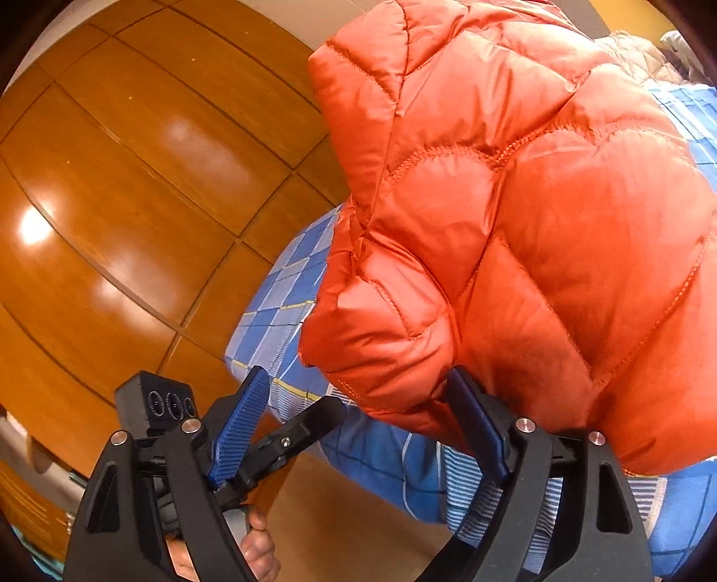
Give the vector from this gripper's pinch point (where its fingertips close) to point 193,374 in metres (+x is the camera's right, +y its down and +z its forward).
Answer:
(-0.546, 0.210, 0.635)

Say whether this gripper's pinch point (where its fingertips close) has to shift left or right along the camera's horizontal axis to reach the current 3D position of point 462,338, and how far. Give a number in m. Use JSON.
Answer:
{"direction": "right", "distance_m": 0.039}

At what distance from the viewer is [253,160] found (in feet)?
3.016

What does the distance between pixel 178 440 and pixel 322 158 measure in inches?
50.28

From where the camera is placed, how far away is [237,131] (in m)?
0.855

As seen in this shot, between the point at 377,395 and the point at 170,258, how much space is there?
0.892m

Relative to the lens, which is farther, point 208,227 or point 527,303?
point 208,227

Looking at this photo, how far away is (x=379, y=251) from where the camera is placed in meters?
0.106

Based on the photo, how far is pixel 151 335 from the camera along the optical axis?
67.7 cm

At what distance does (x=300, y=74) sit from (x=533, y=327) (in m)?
1.486

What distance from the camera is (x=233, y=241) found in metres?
0.890

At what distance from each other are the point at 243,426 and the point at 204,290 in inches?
34.58

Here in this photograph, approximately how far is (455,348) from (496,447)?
0.150 ft

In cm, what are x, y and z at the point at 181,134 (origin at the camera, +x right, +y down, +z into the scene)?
(-64.0, -59.0, 70.5)

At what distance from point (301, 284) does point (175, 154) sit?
73.7 cm

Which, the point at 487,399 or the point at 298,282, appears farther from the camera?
the point at 298,282

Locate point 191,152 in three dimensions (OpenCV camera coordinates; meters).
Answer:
(-0.600, -0.520, 0.746)

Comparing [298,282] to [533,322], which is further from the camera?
[298,282]

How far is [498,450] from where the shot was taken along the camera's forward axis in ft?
0.224

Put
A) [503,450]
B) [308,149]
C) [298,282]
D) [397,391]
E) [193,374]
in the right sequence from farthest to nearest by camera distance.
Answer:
1. [308,149]
2. [193,374]
3. [298,282]
4. [397,391]
5. [503,450]

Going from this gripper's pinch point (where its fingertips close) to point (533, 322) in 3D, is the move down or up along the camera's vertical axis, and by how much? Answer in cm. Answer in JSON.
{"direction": "up", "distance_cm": 2.9}

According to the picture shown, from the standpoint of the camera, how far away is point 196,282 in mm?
797

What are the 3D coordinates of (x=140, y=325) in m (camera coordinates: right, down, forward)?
(-0.677, 0.081, 0.652)

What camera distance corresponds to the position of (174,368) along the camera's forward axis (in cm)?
72.1

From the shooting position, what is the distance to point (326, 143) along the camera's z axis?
1.142 m

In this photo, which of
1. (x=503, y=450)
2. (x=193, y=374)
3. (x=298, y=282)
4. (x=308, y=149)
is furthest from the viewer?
(x=308, y=149)

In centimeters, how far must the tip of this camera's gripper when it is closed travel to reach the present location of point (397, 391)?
2.8
